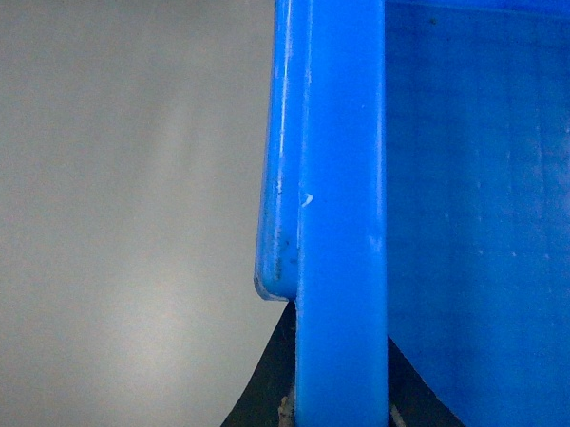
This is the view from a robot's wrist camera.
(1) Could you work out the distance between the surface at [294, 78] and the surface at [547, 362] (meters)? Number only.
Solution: 0.24
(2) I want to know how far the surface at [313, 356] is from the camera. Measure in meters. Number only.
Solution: 0.06
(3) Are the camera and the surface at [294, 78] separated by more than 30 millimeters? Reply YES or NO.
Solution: YES
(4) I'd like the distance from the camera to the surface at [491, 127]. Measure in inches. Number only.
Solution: 10
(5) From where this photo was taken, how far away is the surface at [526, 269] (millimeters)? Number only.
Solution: 229
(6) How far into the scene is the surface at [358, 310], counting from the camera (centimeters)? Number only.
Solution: 6
